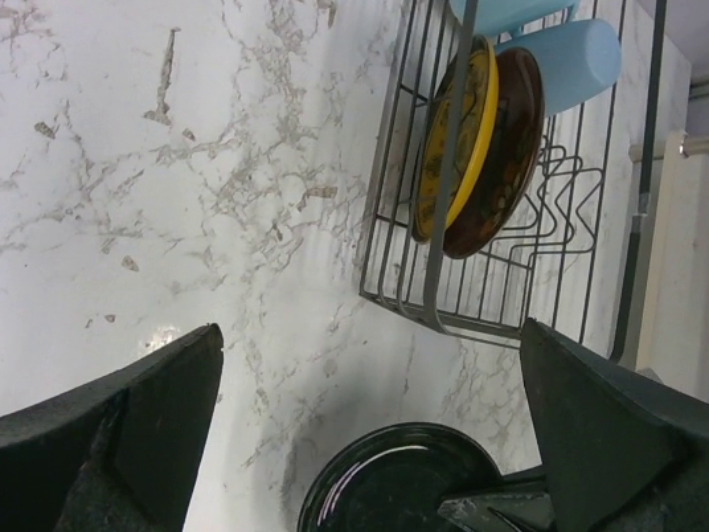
Find the depth of point [453, 213]. Round it. Tell me briefly.
Point [453, 213] lies at roughly 33 centimetres from the camera.

Find the depth of point [131, 1]. Round it. Tell me briefly.
Point [131, 1] lies at roughly 31 centimetres from the camera.

Find the depth of point [585, 307]. Round it. Tell me briefly.
Point [585, 307] lies at roughly 62 centimetres from the camera.

